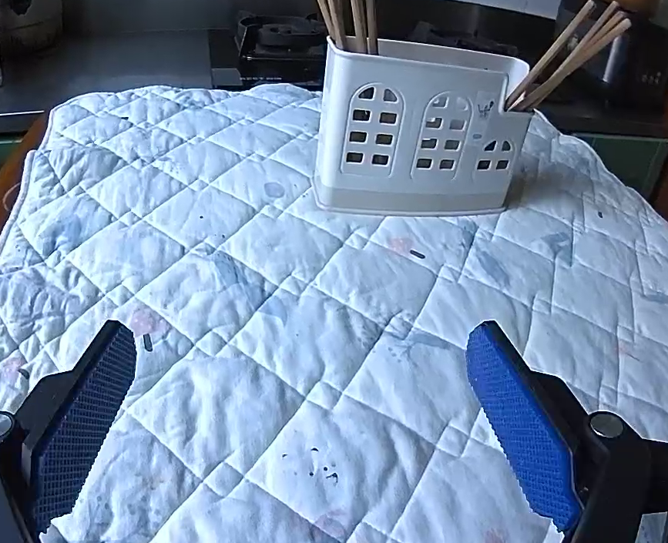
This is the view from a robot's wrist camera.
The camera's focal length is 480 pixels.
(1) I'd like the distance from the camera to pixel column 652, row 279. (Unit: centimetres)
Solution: 39.5 cm
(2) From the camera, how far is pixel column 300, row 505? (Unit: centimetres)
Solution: 21.7 cm
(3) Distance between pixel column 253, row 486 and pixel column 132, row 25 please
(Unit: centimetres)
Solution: 109.2 cm
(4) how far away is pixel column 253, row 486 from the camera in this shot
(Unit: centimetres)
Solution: 22.2 cm
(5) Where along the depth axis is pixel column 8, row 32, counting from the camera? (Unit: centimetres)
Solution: 70.0 cm
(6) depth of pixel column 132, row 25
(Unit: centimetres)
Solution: 94.8 cm
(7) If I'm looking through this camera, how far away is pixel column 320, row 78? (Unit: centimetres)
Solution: 77.5 cm
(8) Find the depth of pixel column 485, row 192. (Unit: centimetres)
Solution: 43.8 cm
